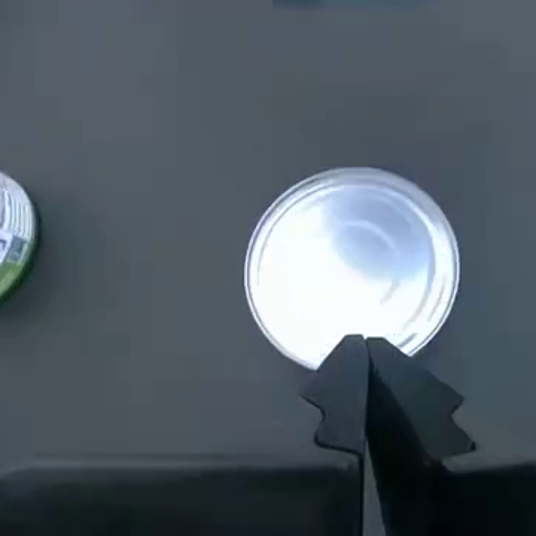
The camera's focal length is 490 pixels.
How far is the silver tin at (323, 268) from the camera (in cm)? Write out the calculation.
Actual size ~ 8.6 cm
Endpoints: (246, 279), (457, 250)
Apparent size = sqrt((457 - 246)**2 + (279 - 250)**2) = 213 px
Depth = focal length * actual size / apparent size = 490 * 8.6 / 213 = 19.8 cm
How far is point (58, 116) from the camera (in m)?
0.287
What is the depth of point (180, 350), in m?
0.231
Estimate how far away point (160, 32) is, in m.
0.294
